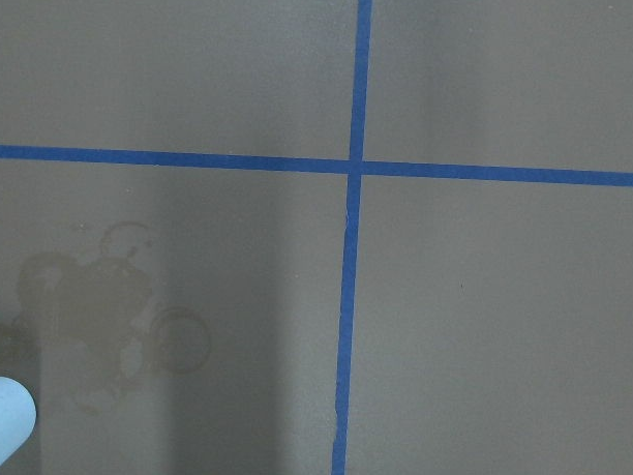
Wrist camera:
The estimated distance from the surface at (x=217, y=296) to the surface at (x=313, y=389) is 100 mm.
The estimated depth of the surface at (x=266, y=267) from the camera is 357 mm.
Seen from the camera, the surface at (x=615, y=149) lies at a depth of 343 mm.
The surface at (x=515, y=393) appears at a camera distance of 352 mm.
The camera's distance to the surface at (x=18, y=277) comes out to 365 mm.
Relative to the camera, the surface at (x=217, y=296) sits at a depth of 359 mm.
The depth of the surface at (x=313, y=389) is 358 mm.
